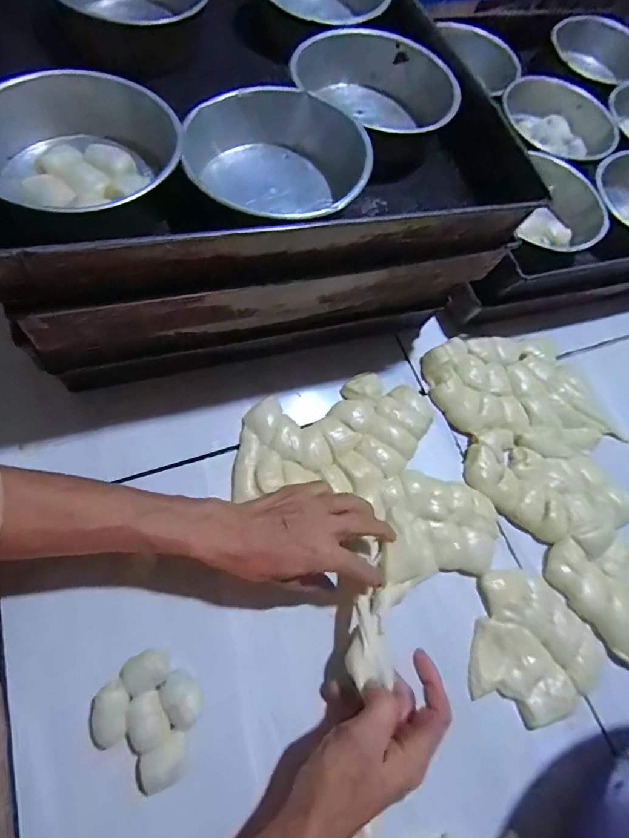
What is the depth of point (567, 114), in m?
0.564
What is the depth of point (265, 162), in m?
0.341
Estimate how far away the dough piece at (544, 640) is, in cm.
40.8
